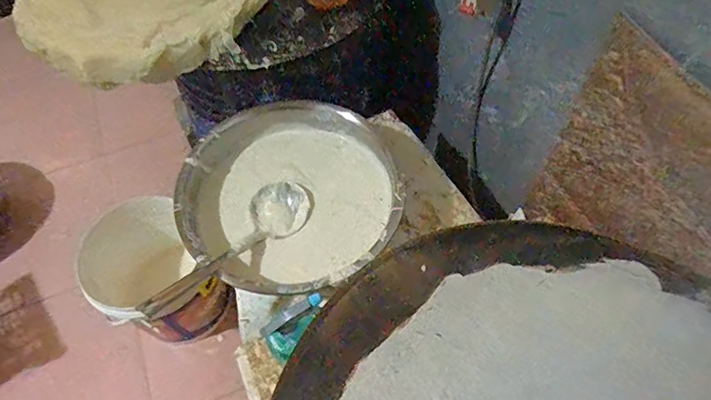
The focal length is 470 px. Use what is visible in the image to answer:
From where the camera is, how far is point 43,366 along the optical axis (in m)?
1.330

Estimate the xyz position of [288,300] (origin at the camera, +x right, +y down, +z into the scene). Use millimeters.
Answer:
(-111, 167, 780)

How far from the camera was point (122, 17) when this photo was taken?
2.519 feet

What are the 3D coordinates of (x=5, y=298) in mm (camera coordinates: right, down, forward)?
(-1024, 288, 1373)

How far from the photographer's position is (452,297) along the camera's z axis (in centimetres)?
51.5

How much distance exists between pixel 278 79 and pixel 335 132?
0.153 meters

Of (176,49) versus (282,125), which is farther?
(282,125)

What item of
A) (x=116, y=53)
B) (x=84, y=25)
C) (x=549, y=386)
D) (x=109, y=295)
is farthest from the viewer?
(x=109, y=295)

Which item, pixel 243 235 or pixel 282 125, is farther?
pixel 282 125

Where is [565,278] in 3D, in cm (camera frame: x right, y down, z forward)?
(23.4, 8.7, 52.2)

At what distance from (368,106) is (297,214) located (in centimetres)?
30.8

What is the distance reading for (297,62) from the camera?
3.038 feet

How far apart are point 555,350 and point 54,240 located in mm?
1456

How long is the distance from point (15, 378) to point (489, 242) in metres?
1.367

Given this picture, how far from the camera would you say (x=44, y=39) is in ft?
2.652

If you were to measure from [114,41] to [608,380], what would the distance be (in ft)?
2.877

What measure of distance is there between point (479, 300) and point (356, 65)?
1.997 ft

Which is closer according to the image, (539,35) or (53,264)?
(539,35)

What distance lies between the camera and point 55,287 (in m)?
1.400

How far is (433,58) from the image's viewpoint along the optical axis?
3.211 feet

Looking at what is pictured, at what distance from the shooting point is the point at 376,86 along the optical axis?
1000mm

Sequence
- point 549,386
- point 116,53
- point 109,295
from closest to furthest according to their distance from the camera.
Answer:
point 549,386, point 116,53, point 109,295

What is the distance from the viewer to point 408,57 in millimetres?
972
